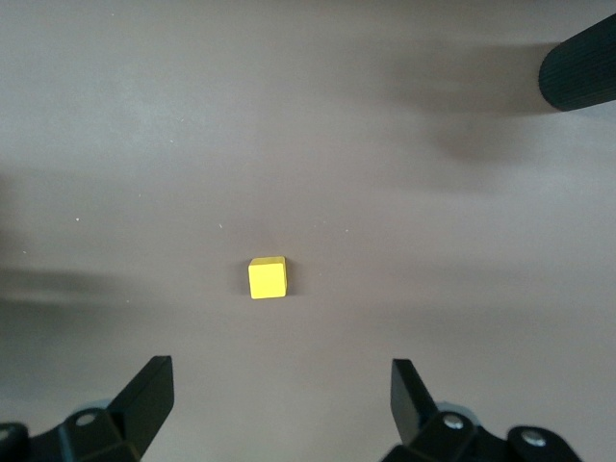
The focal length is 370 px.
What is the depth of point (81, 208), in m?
0.565
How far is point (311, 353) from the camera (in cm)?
59.7
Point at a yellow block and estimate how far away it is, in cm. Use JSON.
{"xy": [268, 269], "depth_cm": 52.6}
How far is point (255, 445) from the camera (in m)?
0.624
